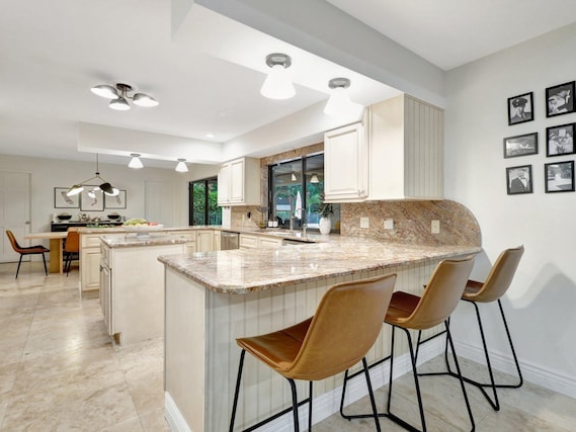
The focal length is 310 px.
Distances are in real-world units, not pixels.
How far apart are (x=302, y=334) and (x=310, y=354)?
35 cm

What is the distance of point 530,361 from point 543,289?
531 millimetres

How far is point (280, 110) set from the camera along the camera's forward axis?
3.69 metres

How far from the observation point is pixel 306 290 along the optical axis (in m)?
1.69

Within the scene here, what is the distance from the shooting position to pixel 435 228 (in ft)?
8.71

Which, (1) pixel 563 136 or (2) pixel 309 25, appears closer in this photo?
(2) pixel 309 25

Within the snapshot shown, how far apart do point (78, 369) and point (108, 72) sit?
7.88 ft

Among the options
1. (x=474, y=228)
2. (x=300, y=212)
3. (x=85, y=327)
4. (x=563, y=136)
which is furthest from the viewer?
(x=300, y=212)

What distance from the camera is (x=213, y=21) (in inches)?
56.5

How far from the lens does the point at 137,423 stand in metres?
1.70

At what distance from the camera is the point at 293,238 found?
331cm

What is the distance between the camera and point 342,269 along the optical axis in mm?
1446

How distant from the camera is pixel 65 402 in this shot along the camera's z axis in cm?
188

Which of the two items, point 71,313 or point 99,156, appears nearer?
point 71,313

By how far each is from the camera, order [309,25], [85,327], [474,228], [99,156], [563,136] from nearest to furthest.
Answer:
1. [309,25]
2. [563,136]
3. [474,228]
4. [85,327]
5. [99,156]

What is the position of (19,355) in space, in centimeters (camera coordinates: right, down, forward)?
(-214, 111, 248)

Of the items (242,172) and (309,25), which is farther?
(242,172)

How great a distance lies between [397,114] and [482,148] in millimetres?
730

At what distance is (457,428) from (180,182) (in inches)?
332

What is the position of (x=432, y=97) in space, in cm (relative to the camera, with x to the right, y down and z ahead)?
(121, -99, 252)

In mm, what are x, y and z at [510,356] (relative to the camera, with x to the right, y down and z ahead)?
(1670, 1054, 2254)

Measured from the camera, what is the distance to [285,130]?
3.87 metres

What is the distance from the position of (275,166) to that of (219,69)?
2.40 metres
